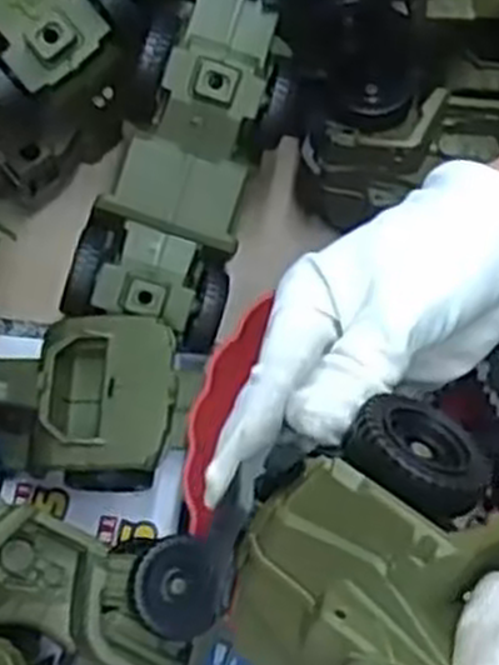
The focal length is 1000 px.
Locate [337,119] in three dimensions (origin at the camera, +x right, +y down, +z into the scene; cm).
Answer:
(4.7, -11.4, 53.0)

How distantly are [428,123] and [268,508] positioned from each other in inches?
11.34

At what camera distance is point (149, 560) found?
17.41 inches

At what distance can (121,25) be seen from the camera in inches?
19.15

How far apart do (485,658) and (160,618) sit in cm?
21.8

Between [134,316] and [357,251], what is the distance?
19.0cm

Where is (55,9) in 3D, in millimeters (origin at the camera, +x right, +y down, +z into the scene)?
(-89, -150, 470)

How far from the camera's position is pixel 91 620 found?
43.6 cm

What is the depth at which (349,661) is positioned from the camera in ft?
0.861

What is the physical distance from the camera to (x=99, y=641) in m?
0.432

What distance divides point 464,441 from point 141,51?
0.897 feet

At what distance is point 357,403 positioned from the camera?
1.028 ft

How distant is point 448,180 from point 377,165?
169 mm

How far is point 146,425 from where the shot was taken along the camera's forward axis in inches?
19.05

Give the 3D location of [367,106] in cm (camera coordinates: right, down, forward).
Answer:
(6.2, -12.0, 52.4)

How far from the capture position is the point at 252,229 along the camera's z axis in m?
0.580

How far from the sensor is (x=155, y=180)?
1.685 feet
